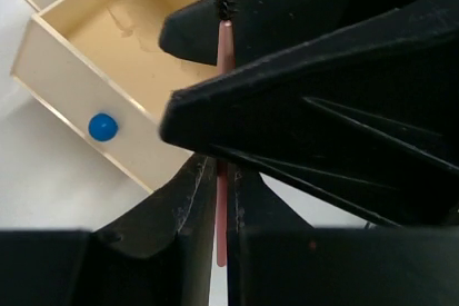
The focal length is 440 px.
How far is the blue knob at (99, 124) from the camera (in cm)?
28.3
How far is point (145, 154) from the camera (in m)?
0.295
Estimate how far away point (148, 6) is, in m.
0.392
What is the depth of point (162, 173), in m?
0.302
